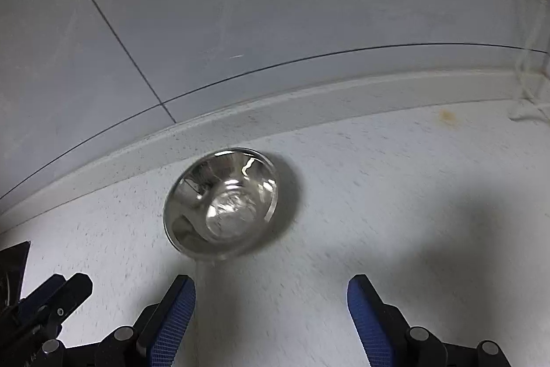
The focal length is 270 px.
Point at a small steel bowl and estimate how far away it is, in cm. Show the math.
Position in the image: (221, 204)
Endpoints: (177, 249), (267, 159)
Size in pixels = sqrt((267 - 177)^2 + (249 - 159)^2) = 127 px
True size: about 12.8 cm
Depth = focal length * true size / size in pixels = 270 * 12.8 / 127 = 27.2 cm
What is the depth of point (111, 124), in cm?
30.9
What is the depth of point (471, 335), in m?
0.168
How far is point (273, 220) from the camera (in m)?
0.274
